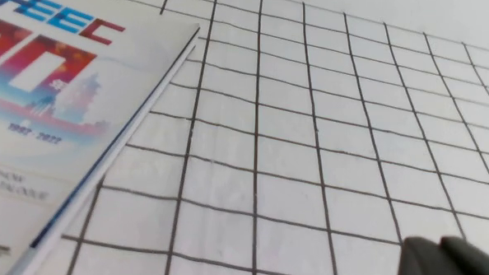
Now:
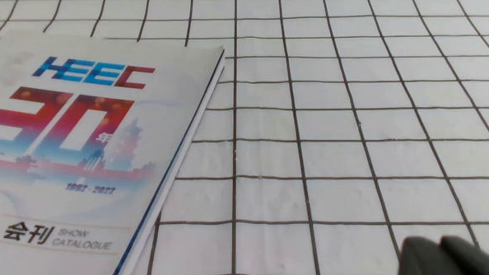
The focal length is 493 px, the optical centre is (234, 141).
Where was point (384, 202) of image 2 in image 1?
[327, 210]
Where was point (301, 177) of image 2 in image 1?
[253, 170]
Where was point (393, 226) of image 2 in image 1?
[332, 234]
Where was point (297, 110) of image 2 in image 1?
[260, 105]
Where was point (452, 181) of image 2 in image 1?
[393, 203]
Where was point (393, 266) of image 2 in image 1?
[328, 271]
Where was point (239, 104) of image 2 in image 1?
[204, 86]
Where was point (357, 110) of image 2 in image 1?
[317, 118]
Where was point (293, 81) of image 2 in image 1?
[260, 76]
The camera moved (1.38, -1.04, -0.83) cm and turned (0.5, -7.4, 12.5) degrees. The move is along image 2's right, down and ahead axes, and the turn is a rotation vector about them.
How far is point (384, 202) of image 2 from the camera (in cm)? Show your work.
Same point in image 1: (327, 210)
Lens distortion: small
Without the rotation = (327, 210) rotated by (-0.5, 7.4, -12.5) degrees = (409, 187)
Parallax in x = 409 - 384 = 25 px
Pixels from centre = 409 - 234 = 175 px
Depth = (focal length * move right - pixels from centre * move ahead) / parallax = (493 * 1.38 - 175 * (-0.83)) / 25 = (680.34 - (-145.25)) / 25 = 825.59 / 25 = 33.0 cm
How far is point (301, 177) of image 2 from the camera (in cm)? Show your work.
Same point in image 1: (253, 170)
Lens distortion: small
Without the rotation = (253, 170) rotated by (-0.5, 7.4, -12.5) degrees = (323, 163)
Parallax in x = 323 - 301 = 22 px
Pixels from centre = 323 - 234 = 89 px
Depth = (focal length * move right - pixels from centre * move ahead) / parallax = (493 * 1.38 - 89 * (-0.83)) / 22 = (680.34 - (-73.87)) / 22 = 754.21 / 22 = 34.3 cm
